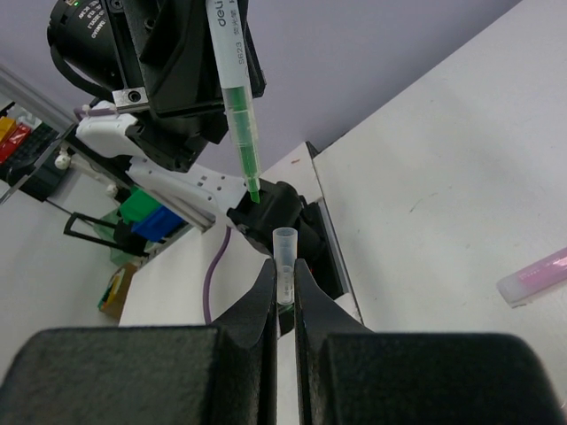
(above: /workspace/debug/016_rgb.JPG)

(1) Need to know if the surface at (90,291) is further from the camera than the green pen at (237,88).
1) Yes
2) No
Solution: 1
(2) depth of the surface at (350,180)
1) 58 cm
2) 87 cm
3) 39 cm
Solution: 1
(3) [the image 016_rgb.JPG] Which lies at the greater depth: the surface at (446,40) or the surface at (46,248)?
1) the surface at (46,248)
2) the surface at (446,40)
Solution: 1
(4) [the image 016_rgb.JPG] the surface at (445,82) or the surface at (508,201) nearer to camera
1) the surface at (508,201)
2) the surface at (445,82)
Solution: 1
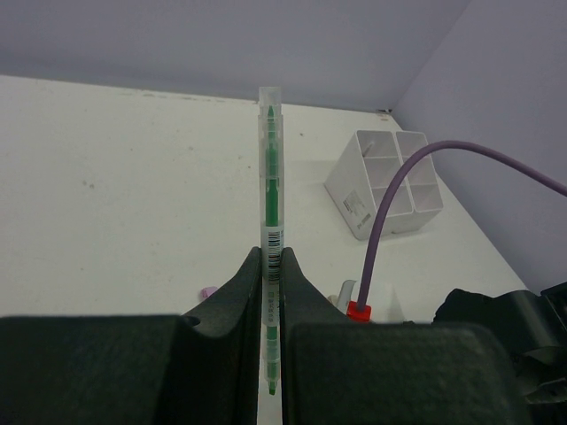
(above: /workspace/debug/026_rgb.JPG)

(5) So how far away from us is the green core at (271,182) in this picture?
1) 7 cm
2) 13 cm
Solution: 2
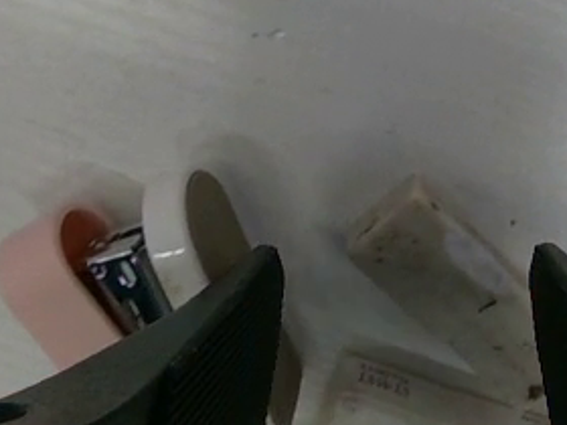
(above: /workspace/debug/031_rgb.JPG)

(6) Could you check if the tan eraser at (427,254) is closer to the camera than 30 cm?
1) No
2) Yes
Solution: 2
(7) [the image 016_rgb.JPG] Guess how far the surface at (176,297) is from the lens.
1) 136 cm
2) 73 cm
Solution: 2
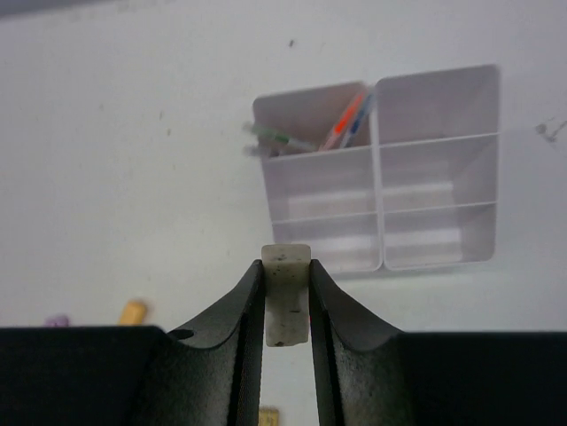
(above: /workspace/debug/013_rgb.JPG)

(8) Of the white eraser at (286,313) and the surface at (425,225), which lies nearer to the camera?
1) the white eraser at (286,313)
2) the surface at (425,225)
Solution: 1
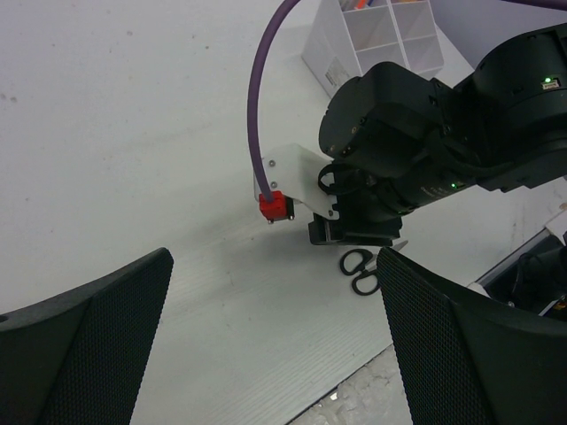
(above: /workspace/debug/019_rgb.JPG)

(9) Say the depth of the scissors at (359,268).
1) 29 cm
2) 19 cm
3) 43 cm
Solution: 3
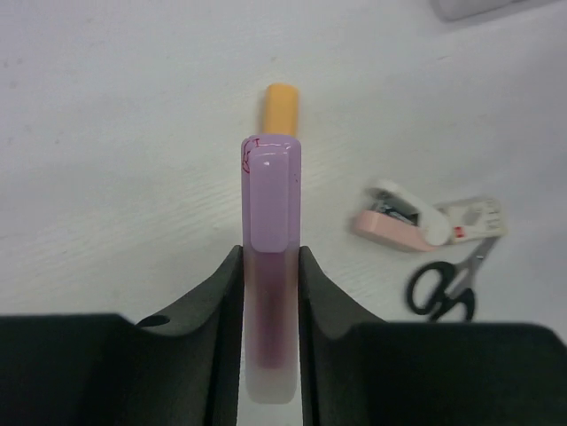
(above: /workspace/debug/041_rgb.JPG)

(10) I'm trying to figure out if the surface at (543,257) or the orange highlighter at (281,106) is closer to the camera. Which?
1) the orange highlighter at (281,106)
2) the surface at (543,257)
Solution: 1
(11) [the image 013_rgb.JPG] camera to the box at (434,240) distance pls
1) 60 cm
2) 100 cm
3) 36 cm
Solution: 3
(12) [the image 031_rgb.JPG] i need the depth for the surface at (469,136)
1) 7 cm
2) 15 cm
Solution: 2
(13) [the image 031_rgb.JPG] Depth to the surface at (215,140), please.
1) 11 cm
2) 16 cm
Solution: 2
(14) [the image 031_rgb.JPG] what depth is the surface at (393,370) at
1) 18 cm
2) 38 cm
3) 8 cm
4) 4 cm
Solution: 1
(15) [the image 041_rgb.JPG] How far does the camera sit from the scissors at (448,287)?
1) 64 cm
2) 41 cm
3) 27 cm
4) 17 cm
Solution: 3
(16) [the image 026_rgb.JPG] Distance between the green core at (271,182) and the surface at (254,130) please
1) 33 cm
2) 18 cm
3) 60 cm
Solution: 3
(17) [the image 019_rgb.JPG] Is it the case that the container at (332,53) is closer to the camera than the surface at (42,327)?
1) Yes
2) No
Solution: 2
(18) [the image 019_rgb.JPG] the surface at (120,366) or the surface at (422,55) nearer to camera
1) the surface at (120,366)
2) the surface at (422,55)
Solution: 1
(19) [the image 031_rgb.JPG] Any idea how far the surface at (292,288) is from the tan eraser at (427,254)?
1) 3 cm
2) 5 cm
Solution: 1
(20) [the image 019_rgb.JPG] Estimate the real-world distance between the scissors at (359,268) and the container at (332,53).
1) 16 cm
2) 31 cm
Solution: 2
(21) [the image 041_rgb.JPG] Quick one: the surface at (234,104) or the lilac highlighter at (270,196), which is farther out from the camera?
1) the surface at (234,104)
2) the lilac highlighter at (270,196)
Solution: 1
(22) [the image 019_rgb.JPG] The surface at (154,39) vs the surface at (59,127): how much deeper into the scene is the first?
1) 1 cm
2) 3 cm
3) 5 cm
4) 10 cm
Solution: 4
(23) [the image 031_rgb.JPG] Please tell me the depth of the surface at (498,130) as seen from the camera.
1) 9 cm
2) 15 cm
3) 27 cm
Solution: 2
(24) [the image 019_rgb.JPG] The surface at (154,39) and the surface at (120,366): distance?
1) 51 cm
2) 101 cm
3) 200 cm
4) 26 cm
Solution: 1
